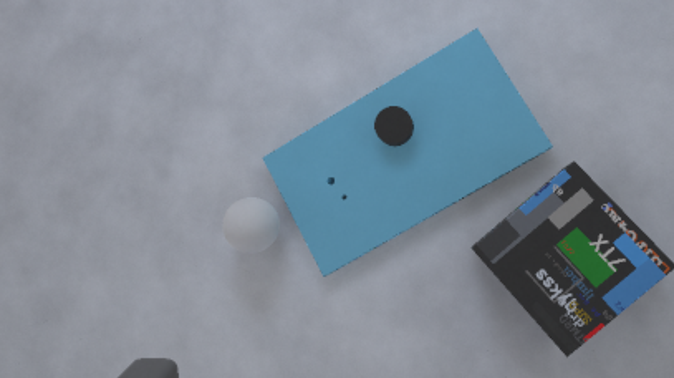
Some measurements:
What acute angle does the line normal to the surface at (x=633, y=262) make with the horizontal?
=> 90°
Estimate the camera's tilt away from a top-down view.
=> 16°
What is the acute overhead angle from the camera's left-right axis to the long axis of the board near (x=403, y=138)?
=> 29°
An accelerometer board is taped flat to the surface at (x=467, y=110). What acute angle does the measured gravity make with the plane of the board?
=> 90°
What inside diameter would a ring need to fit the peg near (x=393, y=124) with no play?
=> 3 centimetres
